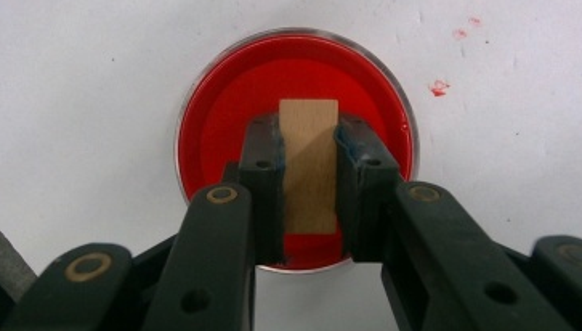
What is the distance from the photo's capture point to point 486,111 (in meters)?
0.12

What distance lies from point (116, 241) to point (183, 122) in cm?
6.1

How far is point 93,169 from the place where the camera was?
5.29 inches

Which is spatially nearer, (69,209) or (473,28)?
(473,28)

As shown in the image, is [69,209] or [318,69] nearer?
[318,69]

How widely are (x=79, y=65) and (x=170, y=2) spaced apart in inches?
1.69

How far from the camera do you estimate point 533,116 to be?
0.12 meters

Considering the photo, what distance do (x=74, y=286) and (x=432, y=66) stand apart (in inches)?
4.54

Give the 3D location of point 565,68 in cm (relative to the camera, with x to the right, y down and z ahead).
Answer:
(8.8, -3.1, 11.2)

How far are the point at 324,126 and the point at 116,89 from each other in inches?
3.31

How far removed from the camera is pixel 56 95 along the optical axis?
0.13 m

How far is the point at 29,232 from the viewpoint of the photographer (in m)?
0.14

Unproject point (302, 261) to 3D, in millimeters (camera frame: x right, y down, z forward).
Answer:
(4, 31, 113)

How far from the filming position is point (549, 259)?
6.2cm

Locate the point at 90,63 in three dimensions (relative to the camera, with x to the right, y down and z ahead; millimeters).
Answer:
(-76, -38, 129)

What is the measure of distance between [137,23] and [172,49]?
0.64 inches

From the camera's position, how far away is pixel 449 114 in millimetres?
118

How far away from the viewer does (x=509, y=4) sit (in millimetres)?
112

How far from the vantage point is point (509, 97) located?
11.5 cm

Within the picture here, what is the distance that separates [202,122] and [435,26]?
83 mm

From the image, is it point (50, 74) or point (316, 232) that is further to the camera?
point (50, 74)
